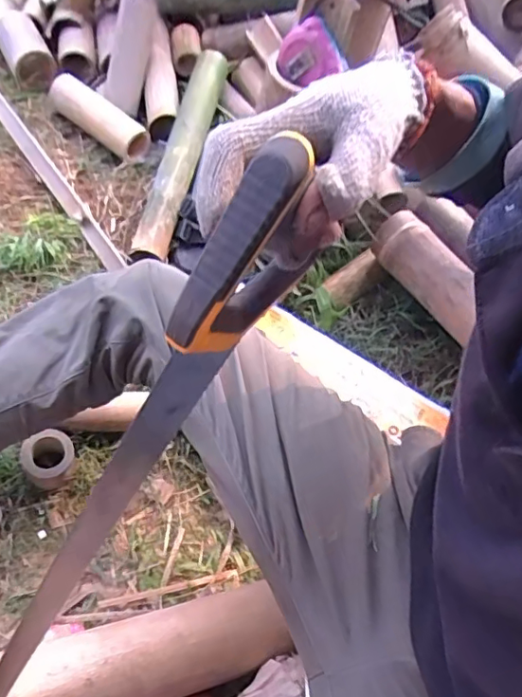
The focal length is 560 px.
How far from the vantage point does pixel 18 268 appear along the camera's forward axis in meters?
0.866

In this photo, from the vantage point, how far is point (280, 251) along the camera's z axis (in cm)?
35.2

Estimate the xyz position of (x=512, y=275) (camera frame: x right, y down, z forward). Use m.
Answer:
(0.089, -0.025, 0.213)

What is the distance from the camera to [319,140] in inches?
12.88

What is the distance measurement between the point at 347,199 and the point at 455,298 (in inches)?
23.83

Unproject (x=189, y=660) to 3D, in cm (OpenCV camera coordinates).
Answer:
(-7.0, 30.9, 51.9)

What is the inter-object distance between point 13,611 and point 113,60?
96.5cm

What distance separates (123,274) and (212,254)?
0.355 metres

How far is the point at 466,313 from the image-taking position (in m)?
0.860

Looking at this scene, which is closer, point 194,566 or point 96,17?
point 194,566

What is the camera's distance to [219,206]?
0.302 metres

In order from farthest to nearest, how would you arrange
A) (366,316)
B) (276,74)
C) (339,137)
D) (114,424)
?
(366,316) > (114,424) > (276,74) > (339,137)

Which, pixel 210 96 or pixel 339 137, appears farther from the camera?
pixel 210 96

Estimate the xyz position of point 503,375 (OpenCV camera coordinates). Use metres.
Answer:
(0.091, 0.011, 0.220)

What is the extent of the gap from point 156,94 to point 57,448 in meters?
0.661

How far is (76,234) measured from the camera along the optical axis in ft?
3.004

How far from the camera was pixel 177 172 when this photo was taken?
3.095ft

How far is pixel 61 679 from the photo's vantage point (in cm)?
46.8

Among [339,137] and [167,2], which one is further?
[167,2]

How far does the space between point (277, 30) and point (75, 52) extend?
15.46 inches

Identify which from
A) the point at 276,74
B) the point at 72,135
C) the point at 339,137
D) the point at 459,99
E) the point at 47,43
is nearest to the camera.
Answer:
the point at 339,137

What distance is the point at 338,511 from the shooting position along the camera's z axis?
0.465 meters

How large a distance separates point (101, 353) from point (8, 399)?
11.3 cm
